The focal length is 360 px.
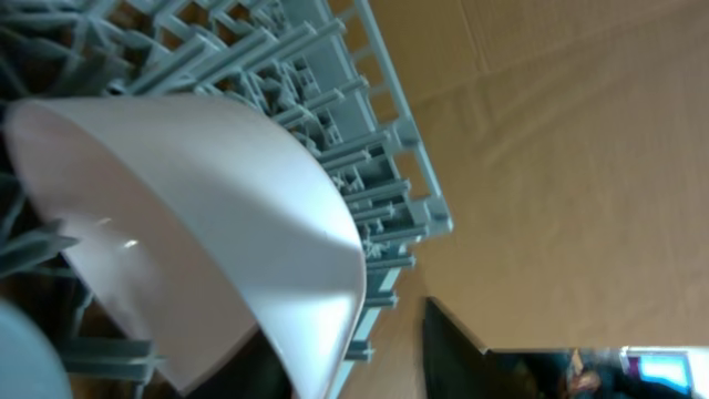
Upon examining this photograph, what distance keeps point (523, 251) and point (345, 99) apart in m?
0.32

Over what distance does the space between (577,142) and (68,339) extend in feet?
1.55

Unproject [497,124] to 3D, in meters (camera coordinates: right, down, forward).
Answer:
(0.175, -0.087, 0.427)

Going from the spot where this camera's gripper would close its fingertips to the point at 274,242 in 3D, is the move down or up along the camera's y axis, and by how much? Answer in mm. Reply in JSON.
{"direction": "up", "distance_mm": 24}

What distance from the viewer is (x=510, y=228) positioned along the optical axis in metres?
0.48

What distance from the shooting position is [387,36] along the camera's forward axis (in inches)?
16.84

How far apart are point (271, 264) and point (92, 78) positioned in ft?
0.62

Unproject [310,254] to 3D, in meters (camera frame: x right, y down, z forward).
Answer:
(-0.011, 0.015, 0.098)

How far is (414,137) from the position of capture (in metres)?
0.39

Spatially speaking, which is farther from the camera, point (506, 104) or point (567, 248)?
point (567, 248)

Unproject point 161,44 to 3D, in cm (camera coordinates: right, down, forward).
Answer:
(-13.1, -10.5, 24.6)

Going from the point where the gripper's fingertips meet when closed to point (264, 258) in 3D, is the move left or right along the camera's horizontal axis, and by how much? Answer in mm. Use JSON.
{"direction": "left", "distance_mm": 21}

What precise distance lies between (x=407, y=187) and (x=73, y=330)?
30.9 cm

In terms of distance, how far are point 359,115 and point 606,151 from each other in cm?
27.6

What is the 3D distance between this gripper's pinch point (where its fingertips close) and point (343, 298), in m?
0.01

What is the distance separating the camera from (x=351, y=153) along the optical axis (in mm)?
379

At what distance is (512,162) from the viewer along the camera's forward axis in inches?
17.32

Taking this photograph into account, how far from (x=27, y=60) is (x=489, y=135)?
42.0 cm

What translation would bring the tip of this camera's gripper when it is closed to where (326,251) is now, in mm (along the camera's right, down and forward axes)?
(-7, -20, 8)

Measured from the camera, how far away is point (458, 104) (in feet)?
1.43

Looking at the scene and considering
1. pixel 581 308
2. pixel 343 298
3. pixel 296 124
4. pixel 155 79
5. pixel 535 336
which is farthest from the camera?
pixel 535 336

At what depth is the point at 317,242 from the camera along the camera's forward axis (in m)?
0.10

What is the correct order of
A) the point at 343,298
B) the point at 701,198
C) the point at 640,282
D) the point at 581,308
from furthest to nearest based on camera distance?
the point at 581,308
the point at 640,282
the point at 701,198
the point at 343,298

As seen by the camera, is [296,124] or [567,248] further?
[567,248]

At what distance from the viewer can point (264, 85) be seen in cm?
32.4

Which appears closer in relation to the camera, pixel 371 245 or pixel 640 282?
pixel 371 245

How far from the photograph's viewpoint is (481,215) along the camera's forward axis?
1.598 feet
